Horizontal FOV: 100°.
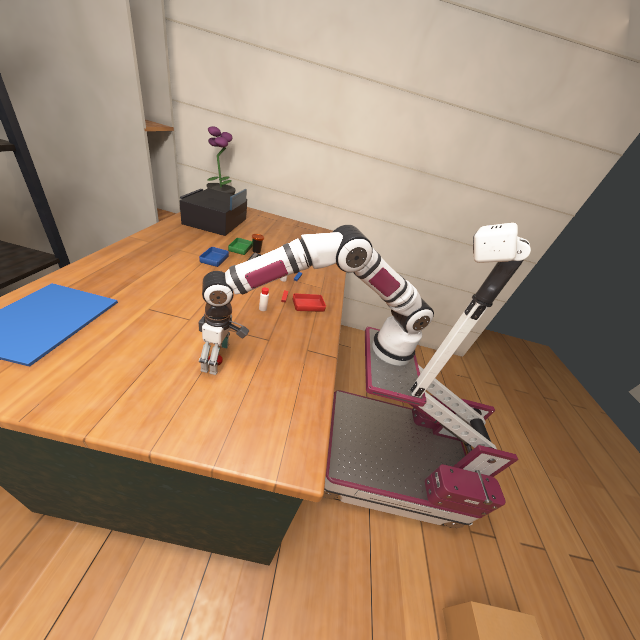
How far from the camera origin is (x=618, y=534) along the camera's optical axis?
1586 millimetres

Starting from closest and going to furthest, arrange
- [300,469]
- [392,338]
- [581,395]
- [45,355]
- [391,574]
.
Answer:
1. [300,469]
2. [45,355]
3. [392,338]
4. [391,574]
5. [581,395]

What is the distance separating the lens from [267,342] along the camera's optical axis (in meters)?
0.92

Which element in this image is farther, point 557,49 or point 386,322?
point 557,49

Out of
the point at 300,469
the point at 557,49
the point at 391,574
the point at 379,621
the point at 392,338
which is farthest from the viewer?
the point at 557,49

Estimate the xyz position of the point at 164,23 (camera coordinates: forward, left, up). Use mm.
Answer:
(1482, 864, 1647)

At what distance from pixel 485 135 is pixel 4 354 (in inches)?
92.69

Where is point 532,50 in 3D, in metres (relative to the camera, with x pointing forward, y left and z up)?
(1.392, -1.109, 1.406)

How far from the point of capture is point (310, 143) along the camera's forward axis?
1.75m

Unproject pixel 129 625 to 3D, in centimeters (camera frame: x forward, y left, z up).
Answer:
(93.1, 66.4, -106.6)

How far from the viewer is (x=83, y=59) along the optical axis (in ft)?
4.52

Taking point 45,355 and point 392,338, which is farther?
point 392,338

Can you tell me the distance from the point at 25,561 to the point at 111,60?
225.7 centimetres

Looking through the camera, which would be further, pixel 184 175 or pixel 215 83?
pixel 184 175

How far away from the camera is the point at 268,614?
3.360ft

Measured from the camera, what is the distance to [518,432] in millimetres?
2030

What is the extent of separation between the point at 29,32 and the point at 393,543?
122.73 inches

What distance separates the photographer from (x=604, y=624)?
1.24m

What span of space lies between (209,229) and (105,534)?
1457 millimetres

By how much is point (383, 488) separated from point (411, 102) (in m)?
2.11

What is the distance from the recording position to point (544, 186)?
5.679 ft

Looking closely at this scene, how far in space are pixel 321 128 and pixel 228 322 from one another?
1590 millimetres

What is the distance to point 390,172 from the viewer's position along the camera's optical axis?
5.877 ft
